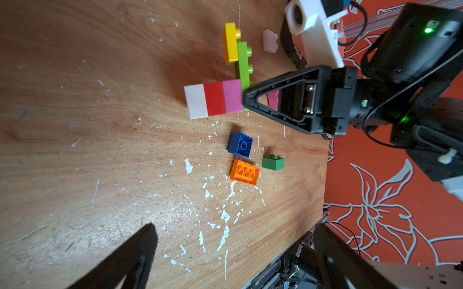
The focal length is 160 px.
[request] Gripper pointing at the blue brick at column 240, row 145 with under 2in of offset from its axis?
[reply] yes
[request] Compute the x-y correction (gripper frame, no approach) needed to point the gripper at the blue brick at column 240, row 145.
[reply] right: 0.4in; down: 1.3in
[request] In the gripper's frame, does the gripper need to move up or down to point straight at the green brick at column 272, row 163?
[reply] down
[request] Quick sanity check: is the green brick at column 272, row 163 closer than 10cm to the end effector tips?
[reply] no
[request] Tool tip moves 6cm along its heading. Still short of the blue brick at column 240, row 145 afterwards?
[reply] yes
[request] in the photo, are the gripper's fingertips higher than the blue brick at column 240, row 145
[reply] no
